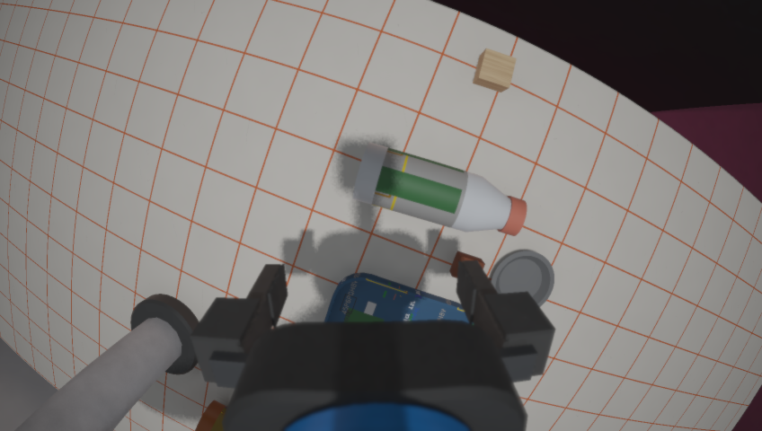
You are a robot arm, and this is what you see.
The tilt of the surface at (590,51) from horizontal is 90 deg.
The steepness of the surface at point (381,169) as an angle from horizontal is 17 deg.
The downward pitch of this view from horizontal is 79 deg.
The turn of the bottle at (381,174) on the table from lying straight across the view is 16 deg.
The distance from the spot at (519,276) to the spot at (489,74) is 17.5 centimetres.
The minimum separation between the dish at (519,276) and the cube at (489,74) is 13.5 centimetres.
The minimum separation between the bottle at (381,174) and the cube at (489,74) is 7.2 centimetres.
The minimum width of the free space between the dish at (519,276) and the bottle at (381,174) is 2.2 centimetres.
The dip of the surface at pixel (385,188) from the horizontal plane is 14 deg.
